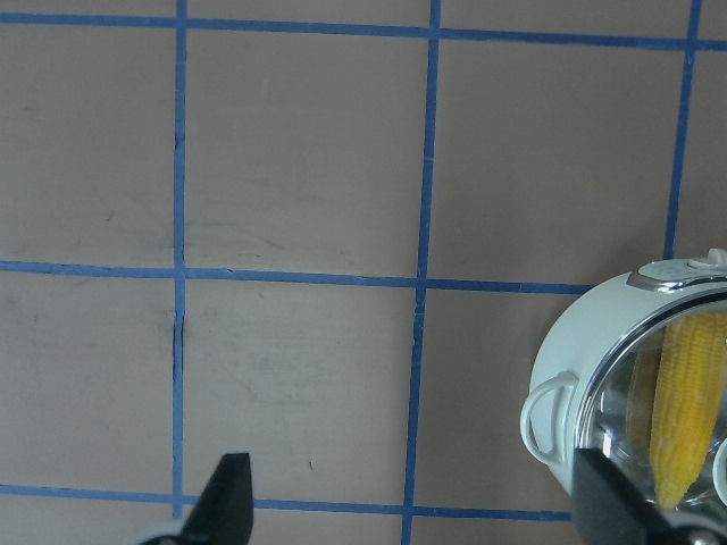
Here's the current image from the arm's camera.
Input: What's the camera's distance to point (573, 299)?
Output: 52.2 cm.
Input: From the camera's point of view, is point (248, 187) more than 20 cm away?
Output: Yes.
Input: Estimate the distance from the camera to point (349, 150).
Output: 51.0 cm.
Input: Judging from the image, how far is point (573, 299) from point (256, 118)?
Output: 35.8 cm.
